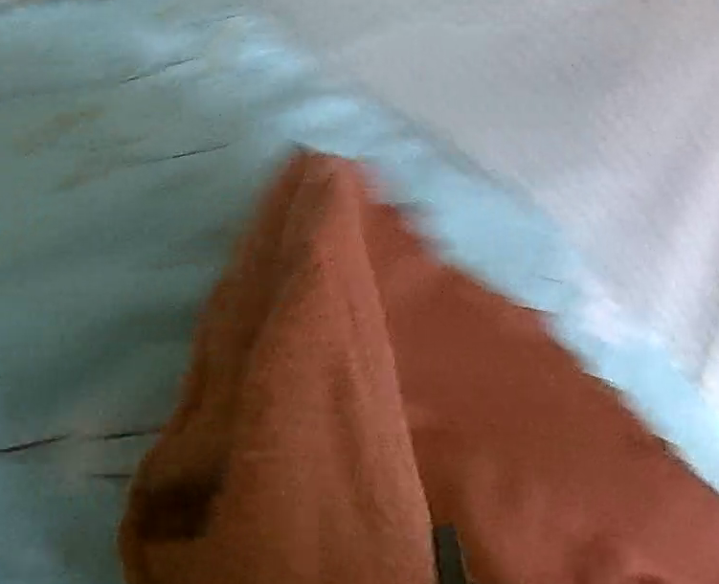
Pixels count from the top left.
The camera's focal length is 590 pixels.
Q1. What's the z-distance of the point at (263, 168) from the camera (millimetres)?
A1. That's 292 millimetres.

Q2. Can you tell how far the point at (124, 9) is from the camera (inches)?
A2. Estimated at 14.0 inches.

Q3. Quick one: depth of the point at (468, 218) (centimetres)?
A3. Roughly 36.3 centimetres.

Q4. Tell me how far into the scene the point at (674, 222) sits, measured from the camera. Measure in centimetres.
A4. 40.8 centimetres or so.

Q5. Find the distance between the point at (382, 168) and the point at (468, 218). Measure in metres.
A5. Best guess: 0.061 metres.

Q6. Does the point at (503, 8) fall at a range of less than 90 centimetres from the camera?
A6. Yep.

